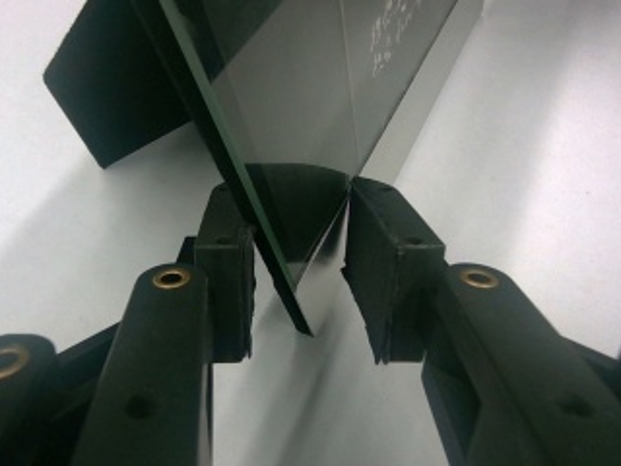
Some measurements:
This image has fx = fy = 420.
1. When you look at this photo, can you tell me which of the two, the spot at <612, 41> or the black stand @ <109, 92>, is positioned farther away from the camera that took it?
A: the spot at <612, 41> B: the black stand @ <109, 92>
A: the spot at <612, 41>
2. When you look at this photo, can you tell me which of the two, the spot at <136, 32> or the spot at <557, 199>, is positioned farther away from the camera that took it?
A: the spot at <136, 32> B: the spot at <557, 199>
B: the spot at <557, 199>
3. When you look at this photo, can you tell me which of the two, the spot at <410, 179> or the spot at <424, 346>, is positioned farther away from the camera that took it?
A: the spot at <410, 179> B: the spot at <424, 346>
A: the spot at <410, 179>
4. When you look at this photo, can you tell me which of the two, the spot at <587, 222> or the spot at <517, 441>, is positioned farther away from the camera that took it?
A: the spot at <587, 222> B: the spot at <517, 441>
A: the spot at <587, 222>
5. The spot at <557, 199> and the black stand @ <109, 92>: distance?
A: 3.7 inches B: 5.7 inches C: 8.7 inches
B: 5.7 inches
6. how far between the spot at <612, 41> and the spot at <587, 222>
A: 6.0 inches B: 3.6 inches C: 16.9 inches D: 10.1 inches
B: 3.6 inches
